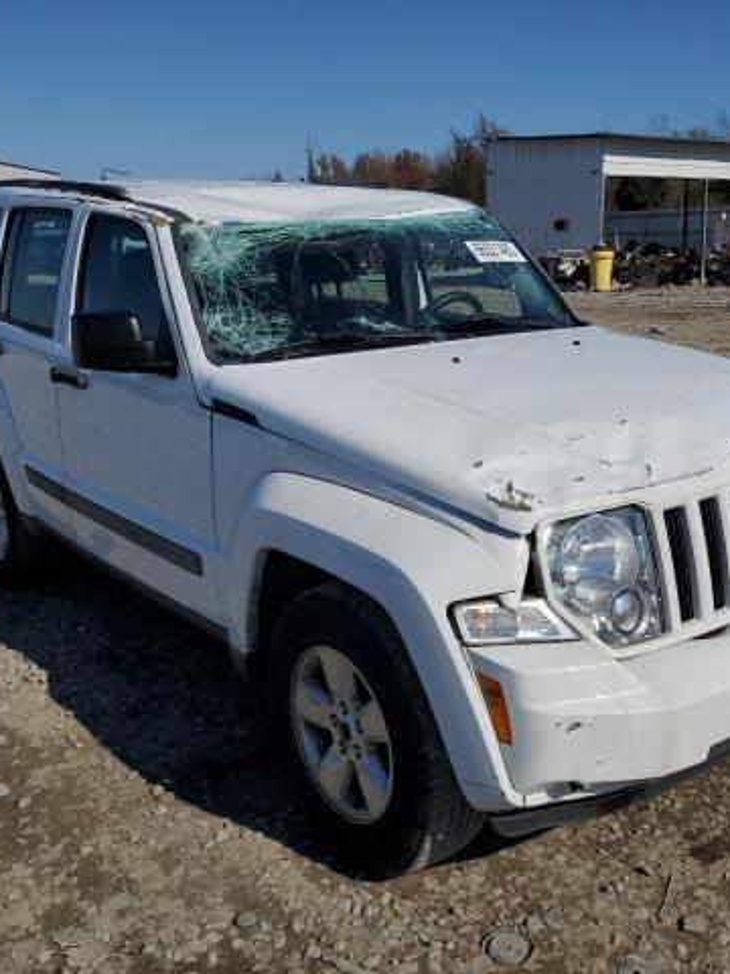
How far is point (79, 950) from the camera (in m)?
2.801
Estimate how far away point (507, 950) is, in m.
2.730
